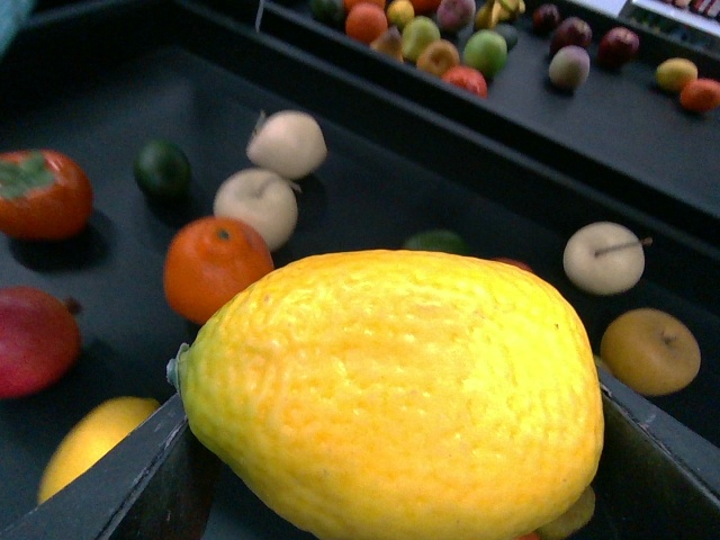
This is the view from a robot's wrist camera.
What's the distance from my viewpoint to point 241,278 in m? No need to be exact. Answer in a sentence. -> Point 241,278 has a depth from the camera of 0.34 meters.
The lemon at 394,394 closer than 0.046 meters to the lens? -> Nope.
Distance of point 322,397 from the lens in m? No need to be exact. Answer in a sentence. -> Relative to the camera, point 322,397 sits at a depth of 0.06 meters.
